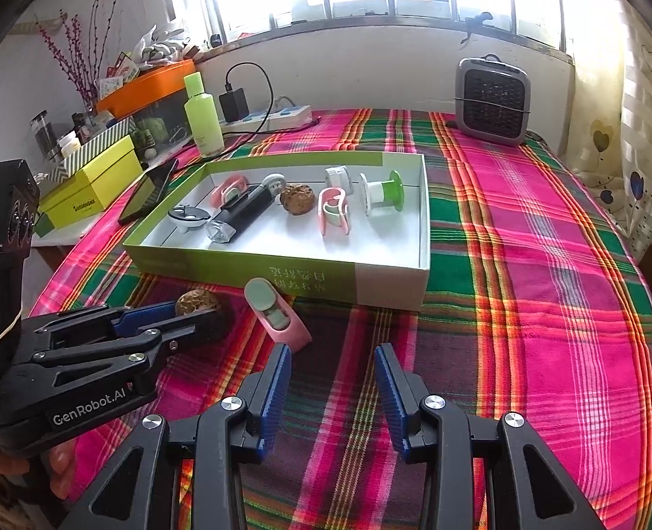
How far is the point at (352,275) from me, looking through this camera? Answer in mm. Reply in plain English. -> The point at (352,275) appears at a camera distance of 143 mm.
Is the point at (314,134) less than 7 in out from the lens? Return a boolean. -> false
